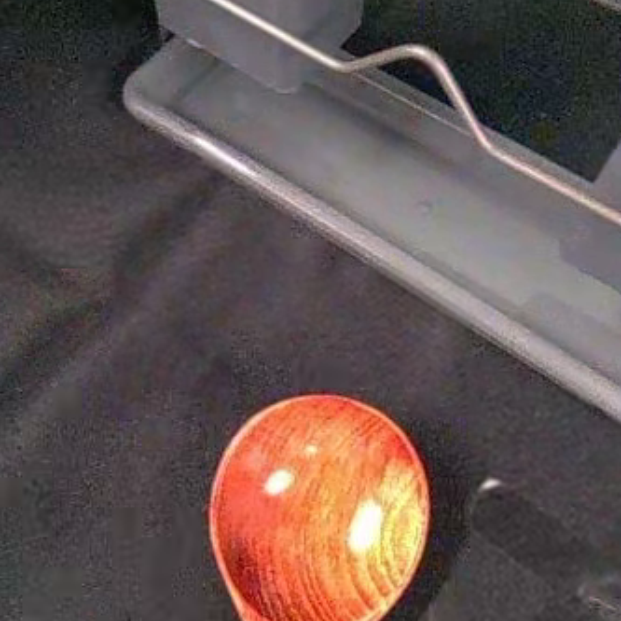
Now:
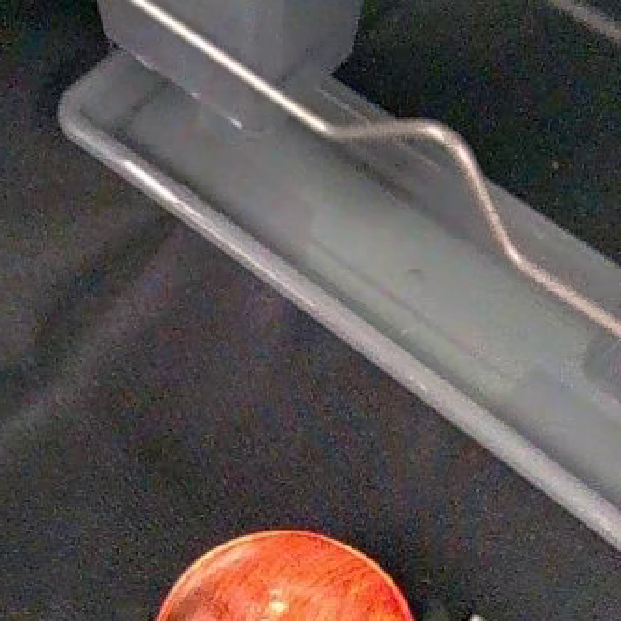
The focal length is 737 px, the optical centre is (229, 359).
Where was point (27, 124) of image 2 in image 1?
[98, 106]
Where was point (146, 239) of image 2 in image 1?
[199, 194]
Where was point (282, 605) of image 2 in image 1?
[317, 461]
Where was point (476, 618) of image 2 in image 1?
[492, 479]
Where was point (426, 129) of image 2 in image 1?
[410, 49]
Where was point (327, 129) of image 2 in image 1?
[338, 66]
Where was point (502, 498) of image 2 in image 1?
[509, 383]
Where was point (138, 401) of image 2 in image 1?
[200, 322]
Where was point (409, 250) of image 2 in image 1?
[420, 187]
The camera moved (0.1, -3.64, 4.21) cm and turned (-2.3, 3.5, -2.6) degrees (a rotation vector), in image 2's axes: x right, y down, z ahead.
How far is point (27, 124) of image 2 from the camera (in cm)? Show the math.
Match in image 1: (98, 106)
Lens distortion: small
With the camera's turn undone = (98, 106) rotated by (2.3, -3.5, 2.6) degrees = (61, 62)
Shift in y = 62 − 124 = -62 px
Pixels from centre = 62 − 359 = -297 px
Depth = (focal length × move down − pixels from centre × move ahead) ÷ shift = (737 × (-3.64) − (-297) × 4.21) ÷ (-62) = (-2682.68 − (-1250.37)) ÷ (-62) = -1432.31 ÷ (-62) = 23.1 cm
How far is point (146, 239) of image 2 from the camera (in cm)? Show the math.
Match in image 1: (199, 194)
Lens distortion: small
With the camera's turn undone = (199, 194) rotated by (2.3, -3.5, 2.6) degrees = (162, 160)
Shift in y = 160 − 239 = -79 px
Pixels from centre = 160 − 359 = -199 px
Depth = (focal length × move down − pixels from centre × move ahead) ÷ shift = (737 × (-3.64) − (-199) × 4.21) ÷ (-79) = (-2682.68 − (-837.79)) ÷ (-79) = -1844.89 ÷ (-79) = 23.4 cm
